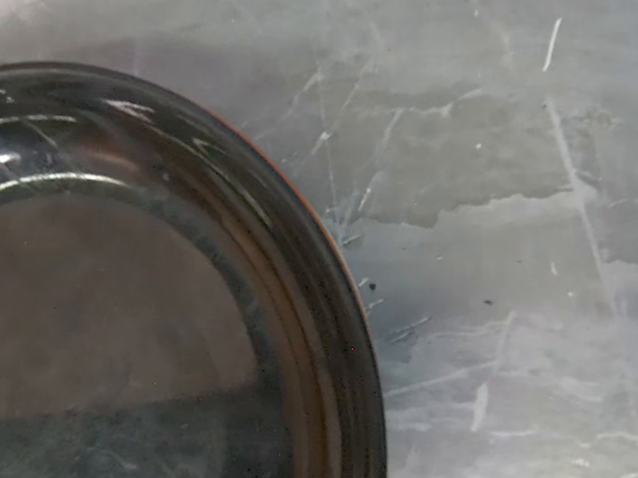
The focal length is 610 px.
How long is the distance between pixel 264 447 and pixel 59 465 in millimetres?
52

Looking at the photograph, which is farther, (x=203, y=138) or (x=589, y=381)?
(x=589, y=381)

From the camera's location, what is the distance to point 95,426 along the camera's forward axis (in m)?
0.14

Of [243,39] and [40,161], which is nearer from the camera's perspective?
[40,161]

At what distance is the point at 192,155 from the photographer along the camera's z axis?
128 millimetres

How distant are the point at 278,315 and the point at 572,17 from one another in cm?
9.7

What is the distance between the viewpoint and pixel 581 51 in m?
0.15

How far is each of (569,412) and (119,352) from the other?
110 mm

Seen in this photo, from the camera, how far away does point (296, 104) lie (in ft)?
0.52

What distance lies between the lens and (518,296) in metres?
0.15

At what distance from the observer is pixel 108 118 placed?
128mm

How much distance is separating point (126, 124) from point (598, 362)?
4.76 inches

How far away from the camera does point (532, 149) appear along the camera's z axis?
0.15m

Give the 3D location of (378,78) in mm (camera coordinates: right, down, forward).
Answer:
(14, -37, 156)

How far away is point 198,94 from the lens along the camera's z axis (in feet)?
0.53

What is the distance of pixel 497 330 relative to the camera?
0.15 metres

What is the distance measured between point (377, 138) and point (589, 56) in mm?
53

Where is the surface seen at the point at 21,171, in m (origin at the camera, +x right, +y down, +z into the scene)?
(-0.069, -0.014, 0.138)

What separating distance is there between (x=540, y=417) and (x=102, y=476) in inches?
4.27

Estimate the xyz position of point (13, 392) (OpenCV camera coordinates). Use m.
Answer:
(-0.076, 0.036, 0.144)

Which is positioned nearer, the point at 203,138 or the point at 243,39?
the point at 203,138
